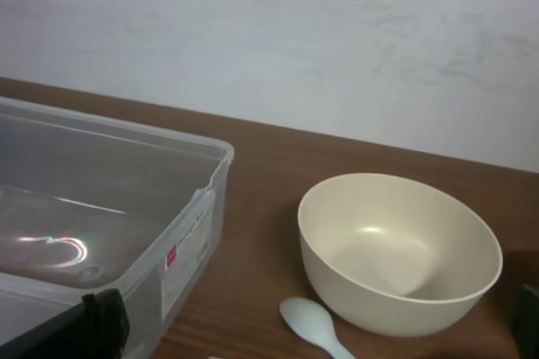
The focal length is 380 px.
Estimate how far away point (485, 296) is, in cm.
35.2
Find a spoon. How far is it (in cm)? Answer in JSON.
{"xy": [306, 317], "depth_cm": 29.3}
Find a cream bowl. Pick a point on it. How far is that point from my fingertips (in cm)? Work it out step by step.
Where the fingertips would meet: at (309, 309), depth ≈ 9.5 cm
Cream bowl: at (402, 257), depth ≈ 37.7 cm
Forward = object depth − fingertip depth = 37.7 − 9.5 = 28.2 cm
Right of the fingertips ≈ 9.3 cm
Down from the fingertips ≈ 5.2 cm
Total distance = √(forward² + right² + down²) = √(28.2² + 9.3² + 5.2²) = 30.1 cm
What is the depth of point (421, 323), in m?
0.263
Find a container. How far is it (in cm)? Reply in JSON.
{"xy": [83, 194], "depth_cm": 38.1}
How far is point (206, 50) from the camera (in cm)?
60.8
